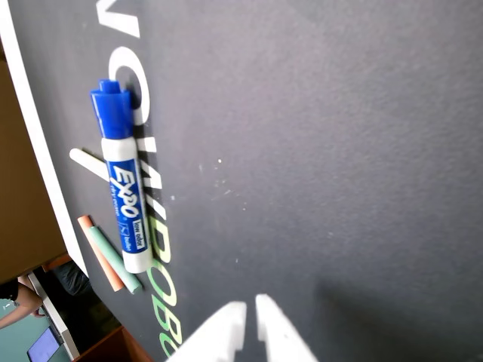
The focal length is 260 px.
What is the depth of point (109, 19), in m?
0.13
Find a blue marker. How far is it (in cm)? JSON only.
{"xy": [111, 102], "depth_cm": 12.8}
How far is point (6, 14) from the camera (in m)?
0.24
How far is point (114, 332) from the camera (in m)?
1.45
